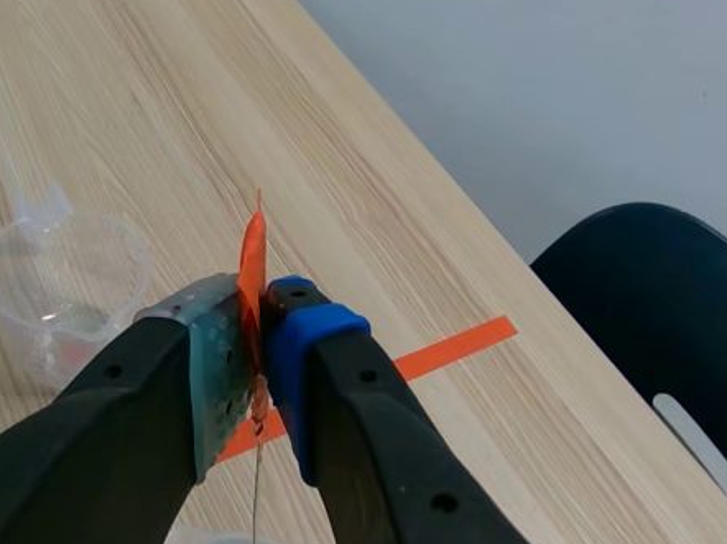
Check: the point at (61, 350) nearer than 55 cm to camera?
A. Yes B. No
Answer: A
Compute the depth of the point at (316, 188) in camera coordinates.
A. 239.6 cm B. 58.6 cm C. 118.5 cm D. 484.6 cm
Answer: B
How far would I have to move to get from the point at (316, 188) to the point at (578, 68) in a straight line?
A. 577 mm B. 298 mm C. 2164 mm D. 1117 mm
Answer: A
